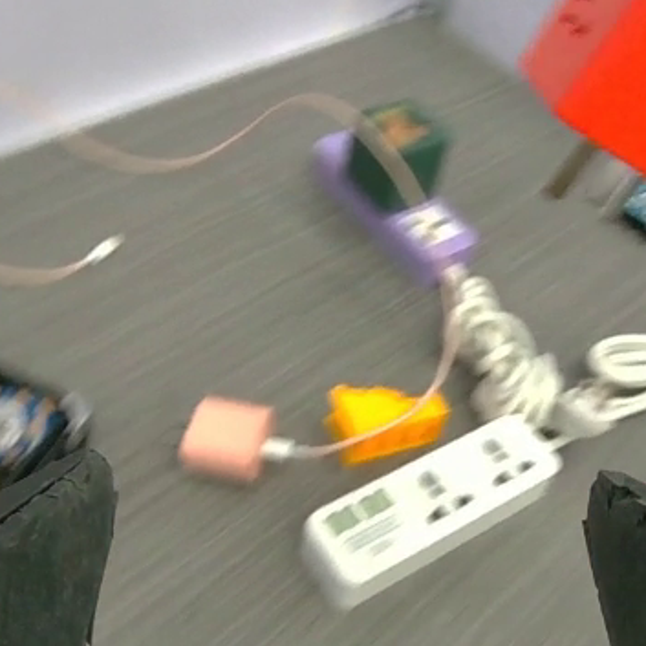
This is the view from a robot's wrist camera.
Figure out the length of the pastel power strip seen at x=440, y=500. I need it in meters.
0.163 metres
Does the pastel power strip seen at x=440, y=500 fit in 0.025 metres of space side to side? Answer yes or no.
No
